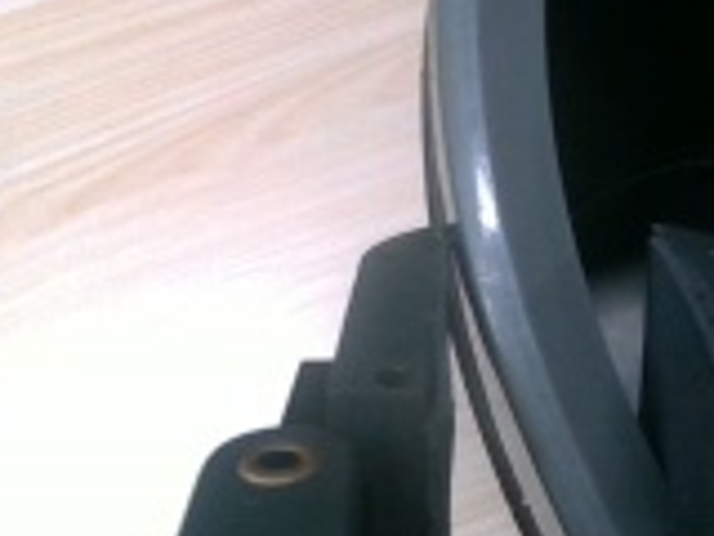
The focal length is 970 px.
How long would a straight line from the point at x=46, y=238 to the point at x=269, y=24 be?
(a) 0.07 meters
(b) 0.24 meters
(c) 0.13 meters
c

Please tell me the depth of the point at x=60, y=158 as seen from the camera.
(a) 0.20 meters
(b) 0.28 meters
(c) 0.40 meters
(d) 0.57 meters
c

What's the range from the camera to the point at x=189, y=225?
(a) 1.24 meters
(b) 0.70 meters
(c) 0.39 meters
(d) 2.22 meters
c

